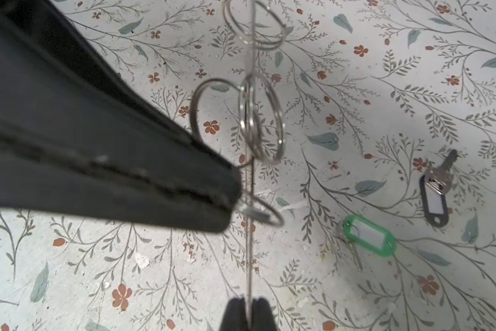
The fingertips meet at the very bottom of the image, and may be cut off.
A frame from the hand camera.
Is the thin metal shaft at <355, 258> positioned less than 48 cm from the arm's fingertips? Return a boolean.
True
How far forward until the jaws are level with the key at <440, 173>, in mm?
203 mm.
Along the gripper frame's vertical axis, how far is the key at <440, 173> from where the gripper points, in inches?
3.5 in down.
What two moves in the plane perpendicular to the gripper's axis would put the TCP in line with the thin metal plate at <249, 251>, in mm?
3 mm right / 130 mm down.
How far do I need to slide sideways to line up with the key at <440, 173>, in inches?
7.5 in right.
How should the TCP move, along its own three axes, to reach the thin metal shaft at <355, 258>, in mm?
98 mm right / 137 mm down / 148 mm forward.
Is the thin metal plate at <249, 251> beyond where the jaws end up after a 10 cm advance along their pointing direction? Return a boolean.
True
